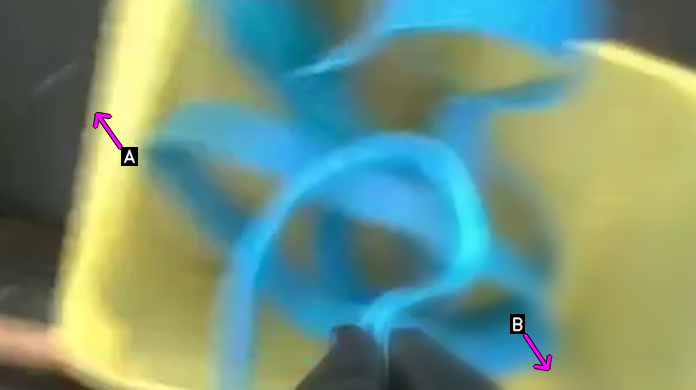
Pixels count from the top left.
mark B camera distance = 0.250 m.
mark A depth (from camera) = 0.234 m.
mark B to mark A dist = 0.175 m.
